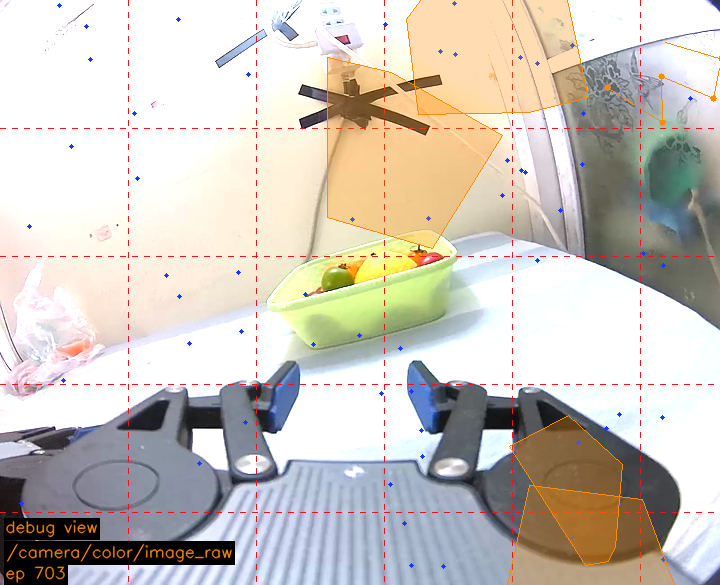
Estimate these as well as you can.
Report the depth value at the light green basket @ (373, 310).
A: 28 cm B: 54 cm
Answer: A
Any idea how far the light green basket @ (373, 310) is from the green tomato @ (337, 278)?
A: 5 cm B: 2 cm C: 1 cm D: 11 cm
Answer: A
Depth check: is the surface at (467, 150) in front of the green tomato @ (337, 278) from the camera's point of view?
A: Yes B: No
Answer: B
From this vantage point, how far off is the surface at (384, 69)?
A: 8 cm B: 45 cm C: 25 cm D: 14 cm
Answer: B
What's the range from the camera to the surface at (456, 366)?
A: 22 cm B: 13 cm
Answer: A
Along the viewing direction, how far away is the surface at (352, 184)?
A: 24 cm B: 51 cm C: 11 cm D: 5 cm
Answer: B
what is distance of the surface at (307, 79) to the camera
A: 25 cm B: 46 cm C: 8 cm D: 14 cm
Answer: B
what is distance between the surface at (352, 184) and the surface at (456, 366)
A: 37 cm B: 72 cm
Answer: A
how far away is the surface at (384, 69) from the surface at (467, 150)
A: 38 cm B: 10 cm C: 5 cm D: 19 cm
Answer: D
